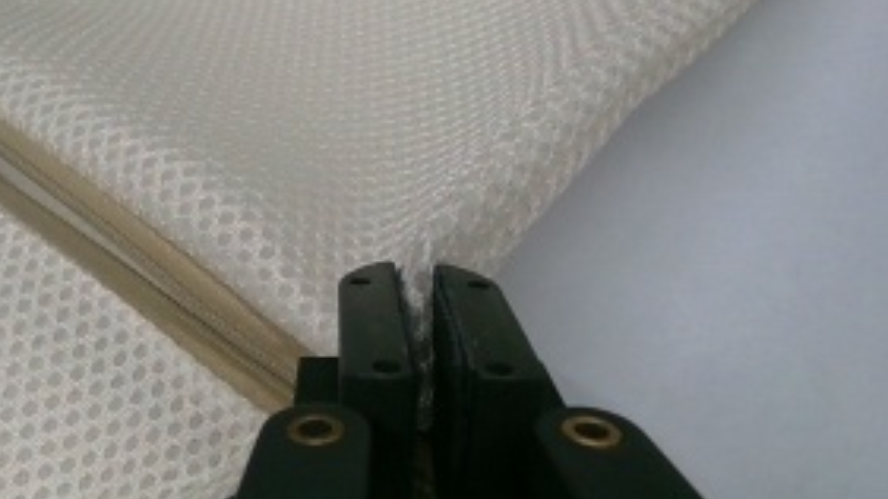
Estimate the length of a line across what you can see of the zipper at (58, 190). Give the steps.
Actual size ≈ 1.3 cm
Edge pixels: (32, 224), (73, 172)
Size in the image = √((73 - 32)² + (224 - 172)²) = 66 px
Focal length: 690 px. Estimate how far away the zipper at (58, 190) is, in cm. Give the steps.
Distance from the camera = focal length · actual size / size in the image = 690 · 1.3 / 66 = 13.6 cm
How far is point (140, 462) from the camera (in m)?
0.103
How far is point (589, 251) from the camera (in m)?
0.159
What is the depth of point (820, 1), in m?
0.196
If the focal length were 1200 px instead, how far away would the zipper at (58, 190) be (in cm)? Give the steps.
Distance from the camera = focal length · actual size / size in the image = 1200 · 1.3 / 66 = 23.6 cm
